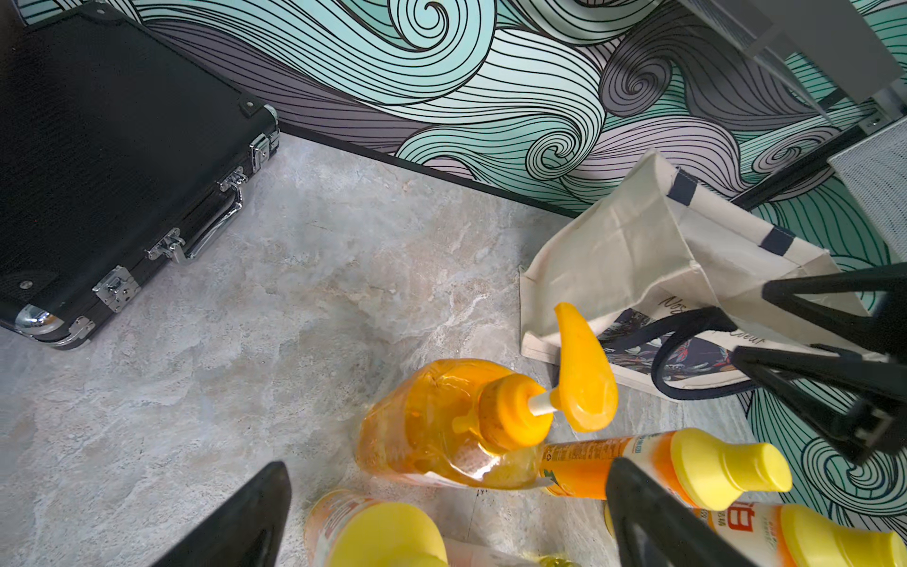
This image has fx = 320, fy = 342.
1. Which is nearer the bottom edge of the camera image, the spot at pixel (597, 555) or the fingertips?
the spot at pixel (597, 555)
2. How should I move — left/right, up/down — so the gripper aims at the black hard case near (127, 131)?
0.302 meters left, then 0.078 meters up
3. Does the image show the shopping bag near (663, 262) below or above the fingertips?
above
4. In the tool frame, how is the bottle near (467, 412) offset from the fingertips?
0.012 meters right, then 0.052 meters down, then 0.070 meters forward
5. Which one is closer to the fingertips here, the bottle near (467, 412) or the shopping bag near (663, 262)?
the bottle
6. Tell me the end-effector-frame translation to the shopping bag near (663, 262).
0.199 meters right, then 0.023 meters down, then 0.209 meters forward
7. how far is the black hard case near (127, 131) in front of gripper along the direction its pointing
0.269 meters
